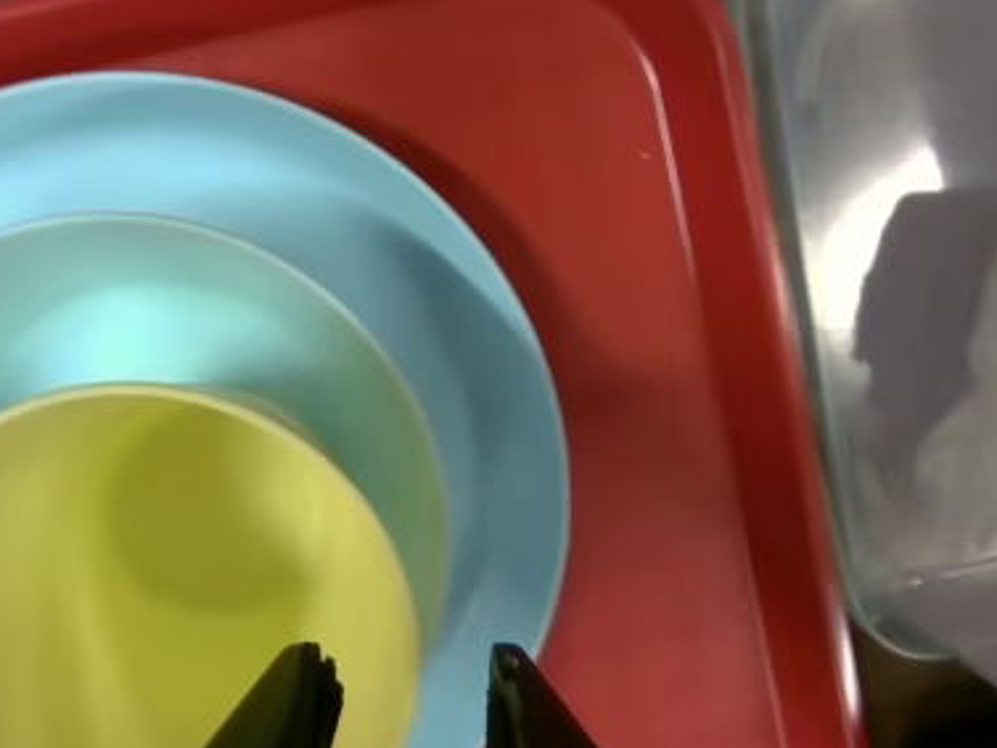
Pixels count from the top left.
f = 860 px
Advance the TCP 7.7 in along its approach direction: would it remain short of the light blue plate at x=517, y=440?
nope

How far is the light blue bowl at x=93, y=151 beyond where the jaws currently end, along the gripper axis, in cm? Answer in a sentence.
In the pointing direction, the distance still to close between the jaws and the light blue bowl at x=93, y=151 is 11.8 cm.

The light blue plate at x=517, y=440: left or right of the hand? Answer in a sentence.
For alignment with the light blue plate at x=517, y=440, the direction of travel is right.

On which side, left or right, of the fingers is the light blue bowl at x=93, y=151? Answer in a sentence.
From the hand's current position, the light blue bowl at x=93, y=151 is to the left.

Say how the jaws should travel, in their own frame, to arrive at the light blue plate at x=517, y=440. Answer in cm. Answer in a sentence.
Move the gripper 2.4 cm to the right, 2.5 cm down and 10.0 cm forward.

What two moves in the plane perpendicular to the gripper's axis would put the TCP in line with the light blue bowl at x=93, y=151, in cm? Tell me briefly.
Shift 6.8 cm to the left and 3.6 cm up.

